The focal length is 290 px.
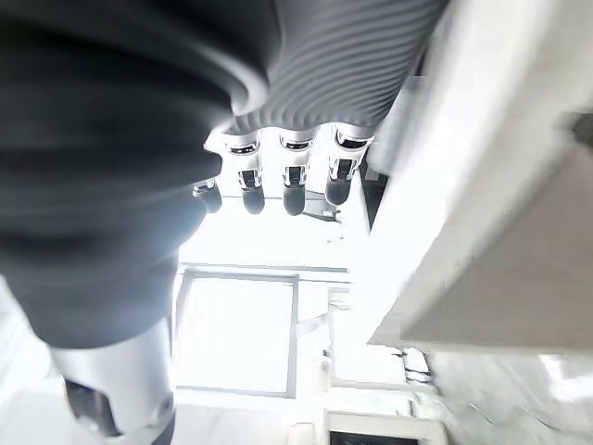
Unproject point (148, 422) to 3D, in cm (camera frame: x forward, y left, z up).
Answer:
(7.0, 3.2, -4.4)

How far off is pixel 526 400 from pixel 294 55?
1500mm

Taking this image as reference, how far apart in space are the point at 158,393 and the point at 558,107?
0.225 meters

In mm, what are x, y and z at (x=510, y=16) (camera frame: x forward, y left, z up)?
(166, -133, 129)

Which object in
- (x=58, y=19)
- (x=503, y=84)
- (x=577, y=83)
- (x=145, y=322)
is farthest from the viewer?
(x=503, y=84)

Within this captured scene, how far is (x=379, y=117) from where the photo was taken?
0.105 metres

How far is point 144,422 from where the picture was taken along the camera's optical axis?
0.069 m

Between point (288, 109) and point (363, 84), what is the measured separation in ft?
0.072

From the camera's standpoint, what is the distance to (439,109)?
0.257m

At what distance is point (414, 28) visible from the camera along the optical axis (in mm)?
68

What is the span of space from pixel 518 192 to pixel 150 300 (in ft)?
0.858

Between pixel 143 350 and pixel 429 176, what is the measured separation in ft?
0.944

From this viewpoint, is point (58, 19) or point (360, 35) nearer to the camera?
point (58, 19)

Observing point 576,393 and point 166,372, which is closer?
point 166,372

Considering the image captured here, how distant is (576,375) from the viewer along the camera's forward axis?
0.879 metres

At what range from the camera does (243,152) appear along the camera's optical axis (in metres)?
0.156

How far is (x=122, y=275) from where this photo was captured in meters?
0.056

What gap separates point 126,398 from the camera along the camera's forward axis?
65 millimetres

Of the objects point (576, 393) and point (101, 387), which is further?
point (576, 393)

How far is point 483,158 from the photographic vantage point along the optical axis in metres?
0.199

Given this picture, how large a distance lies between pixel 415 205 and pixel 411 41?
10.66 inches

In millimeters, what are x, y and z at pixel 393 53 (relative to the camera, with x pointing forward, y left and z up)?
(73, -28, 46)

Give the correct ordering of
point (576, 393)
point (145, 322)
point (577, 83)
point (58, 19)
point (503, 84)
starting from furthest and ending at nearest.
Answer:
point (576, 393)
point (503, 84)
point (577, 83)
point (145, 322)
point (58, 19)
